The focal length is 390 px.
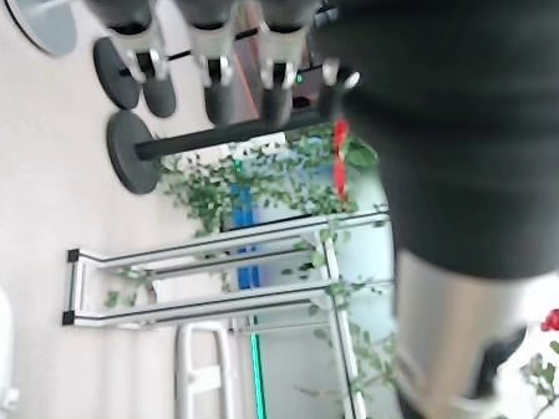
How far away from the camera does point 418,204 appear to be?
2.99 inches

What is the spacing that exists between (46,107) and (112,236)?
1.154ft

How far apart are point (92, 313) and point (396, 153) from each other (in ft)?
2.97

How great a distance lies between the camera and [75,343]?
816mm

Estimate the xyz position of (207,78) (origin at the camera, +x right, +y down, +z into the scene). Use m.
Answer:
(-0.032, -0.057, 0.175)

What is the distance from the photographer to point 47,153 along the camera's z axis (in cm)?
89.4

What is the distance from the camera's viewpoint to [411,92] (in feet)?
0.21

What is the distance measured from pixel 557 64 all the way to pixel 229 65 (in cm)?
13.5

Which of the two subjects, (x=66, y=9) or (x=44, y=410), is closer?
(x=44, y=410)

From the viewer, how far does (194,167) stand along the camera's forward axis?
1558 mm

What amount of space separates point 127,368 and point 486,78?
3.546 ft

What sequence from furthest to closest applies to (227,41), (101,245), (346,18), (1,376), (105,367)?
(101,245), (105,367), (1,376), (227,41), (346,18)

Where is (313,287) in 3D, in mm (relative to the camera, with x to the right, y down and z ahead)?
(68, 161, 785)

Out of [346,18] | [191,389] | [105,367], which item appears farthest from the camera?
[191,389]

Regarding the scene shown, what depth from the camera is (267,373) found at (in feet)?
5.99

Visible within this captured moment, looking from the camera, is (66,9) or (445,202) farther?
(66,9)

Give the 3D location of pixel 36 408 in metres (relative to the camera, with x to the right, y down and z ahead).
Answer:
(-0.445, 0.366, 0.683)

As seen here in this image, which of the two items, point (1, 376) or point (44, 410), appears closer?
point (1, 376)

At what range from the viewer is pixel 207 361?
139.5 centimetres

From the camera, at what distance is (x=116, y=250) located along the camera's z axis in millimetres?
1045

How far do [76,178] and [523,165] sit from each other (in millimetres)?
1056

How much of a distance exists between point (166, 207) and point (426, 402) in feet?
4.53

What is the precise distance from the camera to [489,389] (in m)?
0.09
